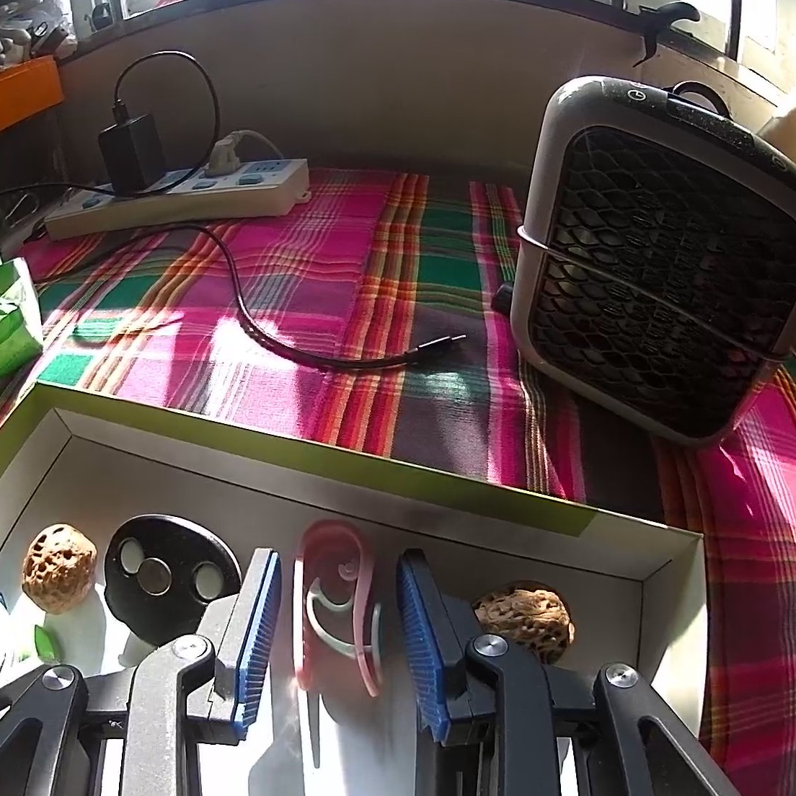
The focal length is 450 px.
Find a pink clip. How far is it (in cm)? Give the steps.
Pixel: (335, 560)
Endpoints: (293, 608), (381, 608)
Size in pixels = 381 − 293 = 88 px
True size ≈ 2.3 cm
Depth = focal length × true size ÷ size in pixels = 450 × 2.3 ÷ 88 = 11.8 cm
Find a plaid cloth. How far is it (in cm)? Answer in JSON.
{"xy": [387, 264], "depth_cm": 24.5}
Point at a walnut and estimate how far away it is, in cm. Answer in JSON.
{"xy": [527, 613], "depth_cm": 9.6}
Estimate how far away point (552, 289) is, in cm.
14.4
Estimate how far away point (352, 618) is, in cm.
11.5
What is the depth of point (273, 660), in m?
0.119
